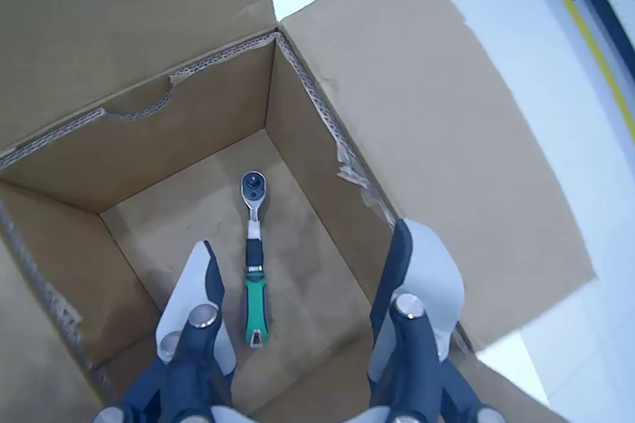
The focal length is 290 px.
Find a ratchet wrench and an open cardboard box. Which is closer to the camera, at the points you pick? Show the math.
Ratchet wrench: at (252, 264), depth: about 32.4 cm
Open cardboard box: at (419, 90), depth: about 21.5 cm
Depths: 21.5 < 32.4
Answer: open cardboard box
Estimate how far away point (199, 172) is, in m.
0.34
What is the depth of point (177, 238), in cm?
32.8
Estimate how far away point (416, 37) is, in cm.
21.5
